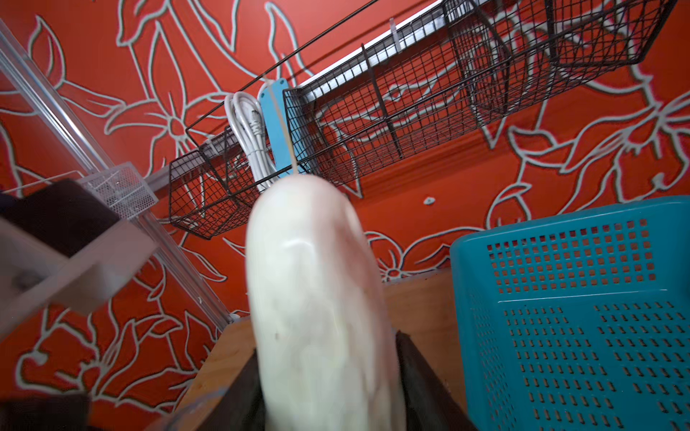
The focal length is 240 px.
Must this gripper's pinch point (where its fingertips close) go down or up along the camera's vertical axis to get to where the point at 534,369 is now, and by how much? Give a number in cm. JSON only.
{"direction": "down", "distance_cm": 13.0}

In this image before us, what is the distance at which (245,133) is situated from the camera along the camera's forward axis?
1.176 feet

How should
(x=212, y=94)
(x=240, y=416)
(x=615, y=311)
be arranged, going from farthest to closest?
(x=212, y=94)
(x=615, y=311)
(x=240, y=416)

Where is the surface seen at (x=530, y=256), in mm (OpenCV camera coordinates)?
(274, 64, 341)

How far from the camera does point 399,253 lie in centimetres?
52.0

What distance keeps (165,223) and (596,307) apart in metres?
0.83

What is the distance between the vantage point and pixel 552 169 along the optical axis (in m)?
0.40

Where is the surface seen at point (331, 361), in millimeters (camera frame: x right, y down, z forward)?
(-1, 36, 61)

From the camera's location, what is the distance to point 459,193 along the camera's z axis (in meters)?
0.44

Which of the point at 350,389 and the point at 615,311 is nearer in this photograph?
the point at 350,389

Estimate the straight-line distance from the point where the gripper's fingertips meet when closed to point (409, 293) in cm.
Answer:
42.0

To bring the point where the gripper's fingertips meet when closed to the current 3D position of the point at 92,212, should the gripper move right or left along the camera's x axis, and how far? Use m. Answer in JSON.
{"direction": "left", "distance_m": 0.105}

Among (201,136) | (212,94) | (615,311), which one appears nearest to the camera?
(615,311)

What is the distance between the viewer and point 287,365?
0.207 feet

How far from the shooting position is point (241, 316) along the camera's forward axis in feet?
2.32

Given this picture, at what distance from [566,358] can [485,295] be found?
0.10 meters

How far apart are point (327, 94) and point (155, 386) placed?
671 mm

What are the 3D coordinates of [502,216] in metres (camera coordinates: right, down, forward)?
(0.307, 0.014, 0.446)

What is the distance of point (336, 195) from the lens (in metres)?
0.08

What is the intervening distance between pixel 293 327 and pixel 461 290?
297mm

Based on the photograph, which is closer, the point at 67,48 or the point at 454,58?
the point at 454,58

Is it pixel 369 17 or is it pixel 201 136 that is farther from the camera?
pixel 201 136

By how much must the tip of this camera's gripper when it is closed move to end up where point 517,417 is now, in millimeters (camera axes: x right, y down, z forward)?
(196, 160, 165)

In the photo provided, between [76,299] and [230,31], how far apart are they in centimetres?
42.7

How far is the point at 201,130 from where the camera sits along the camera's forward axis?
18.72 inches

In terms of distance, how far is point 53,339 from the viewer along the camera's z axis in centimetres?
42.1

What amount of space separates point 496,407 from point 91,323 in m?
0.67
